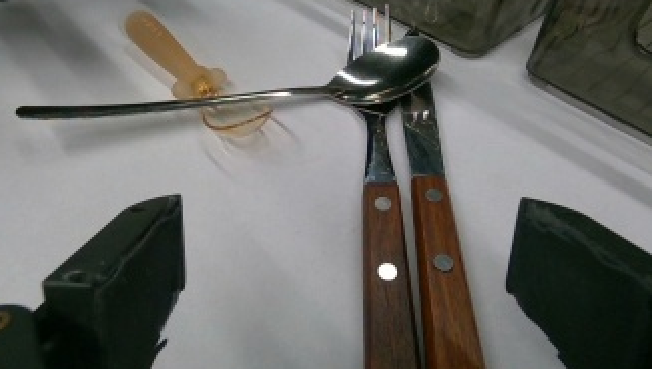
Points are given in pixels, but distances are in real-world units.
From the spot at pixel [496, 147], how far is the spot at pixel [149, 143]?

About 147 millimetres.

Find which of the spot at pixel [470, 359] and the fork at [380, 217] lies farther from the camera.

The fork at [380, 217].

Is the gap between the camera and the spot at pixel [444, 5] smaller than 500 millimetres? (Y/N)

Y.

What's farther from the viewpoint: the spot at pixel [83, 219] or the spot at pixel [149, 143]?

The spot at pixel [149, 143].

